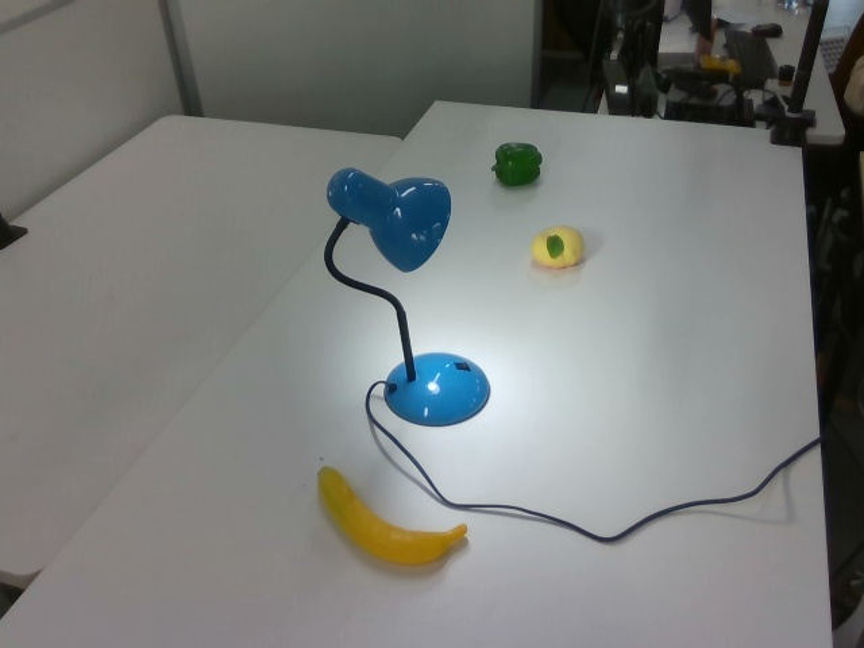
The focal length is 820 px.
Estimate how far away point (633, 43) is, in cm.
101.8
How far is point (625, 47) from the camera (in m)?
1.008
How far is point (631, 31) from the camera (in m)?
1.001
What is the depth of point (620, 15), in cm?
98.6
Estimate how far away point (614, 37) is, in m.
1.003
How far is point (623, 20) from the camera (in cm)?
98.9
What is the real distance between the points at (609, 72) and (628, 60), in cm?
4.1
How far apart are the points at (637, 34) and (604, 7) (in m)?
0.054
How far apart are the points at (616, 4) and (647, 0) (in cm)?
3.6
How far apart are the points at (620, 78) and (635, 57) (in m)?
0.031
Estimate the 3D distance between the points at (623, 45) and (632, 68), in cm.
4.5
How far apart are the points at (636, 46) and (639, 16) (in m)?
0.043
